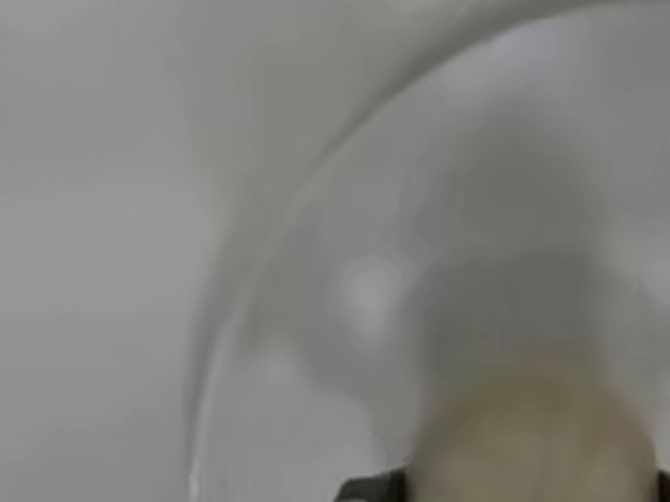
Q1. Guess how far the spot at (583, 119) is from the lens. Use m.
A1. about 0.241 metres

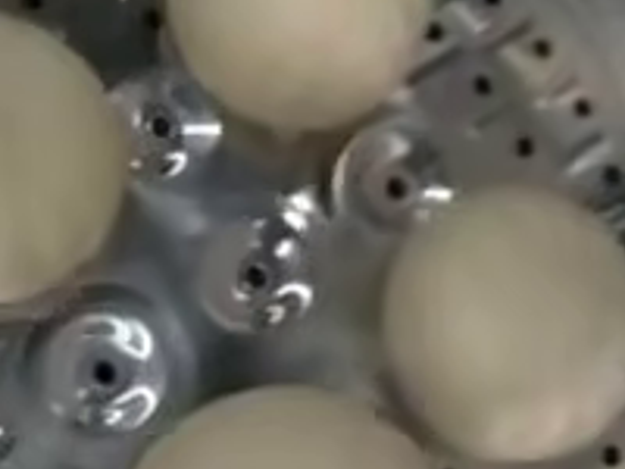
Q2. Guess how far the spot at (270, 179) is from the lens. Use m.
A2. about 0.298 metres

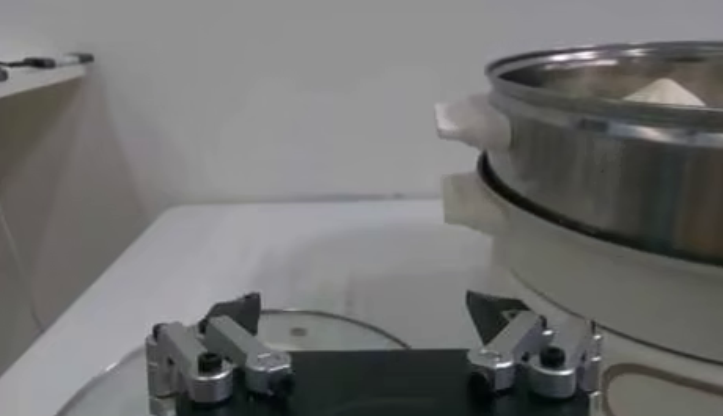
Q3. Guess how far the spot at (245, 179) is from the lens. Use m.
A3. about 0.736 metres

